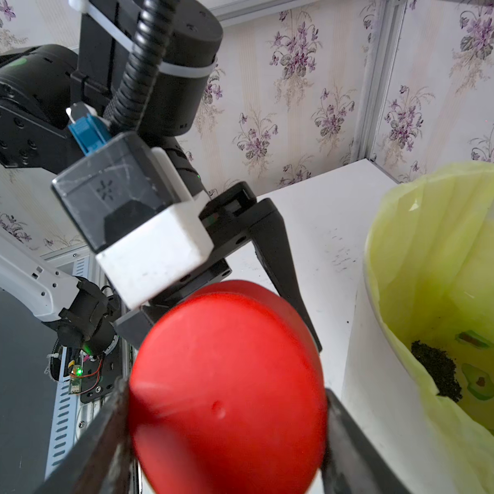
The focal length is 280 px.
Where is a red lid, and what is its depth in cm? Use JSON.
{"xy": [230, 404], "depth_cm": 8.1}
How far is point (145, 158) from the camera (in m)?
0.090
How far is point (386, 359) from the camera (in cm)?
18.5
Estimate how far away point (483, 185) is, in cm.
26.6
